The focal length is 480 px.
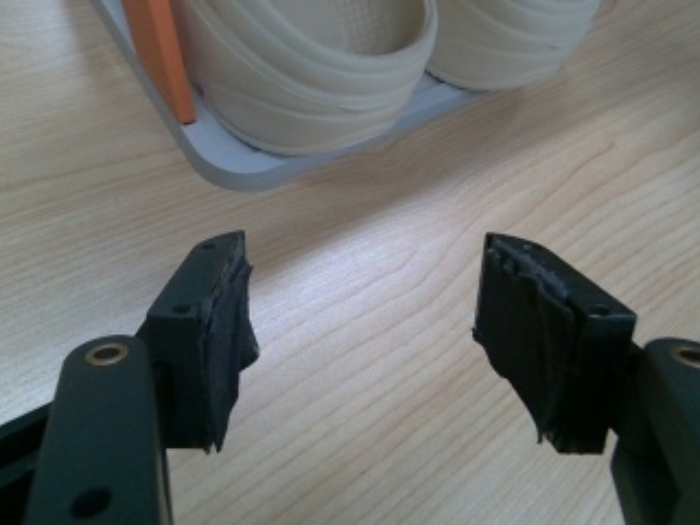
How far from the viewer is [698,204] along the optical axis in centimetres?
28.1

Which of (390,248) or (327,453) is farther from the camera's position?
(390,248)

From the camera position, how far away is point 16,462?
0.060 metres

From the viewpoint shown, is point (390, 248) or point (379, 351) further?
point (390, 248)

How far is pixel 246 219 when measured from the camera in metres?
0.185

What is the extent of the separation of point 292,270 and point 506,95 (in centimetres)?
16.9

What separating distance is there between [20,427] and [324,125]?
5.28 inches

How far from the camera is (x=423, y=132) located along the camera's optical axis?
236 mm

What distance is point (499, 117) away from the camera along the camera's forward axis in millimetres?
259

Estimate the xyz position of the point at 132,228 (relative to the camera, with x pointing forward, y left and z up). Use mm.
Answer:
(168, 80, 12)

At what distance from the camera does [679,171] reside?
28.9 cm

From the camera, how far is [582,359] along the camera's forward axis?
0.246 ft

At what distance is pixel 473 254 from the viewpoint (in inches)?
8.40

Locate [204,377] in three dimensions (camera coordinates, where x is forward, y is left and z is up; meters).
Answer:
(0.073, 0.023, -0.018)

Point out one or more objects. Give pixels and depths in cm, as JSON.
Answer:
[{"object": "rack", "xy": [237, 165], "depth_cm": 18.0}]

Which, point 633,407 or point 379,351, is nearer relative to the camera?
point 633,407

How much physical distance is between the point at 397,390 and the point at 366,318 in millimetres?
29

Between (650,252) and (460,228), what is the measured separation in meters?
0.109
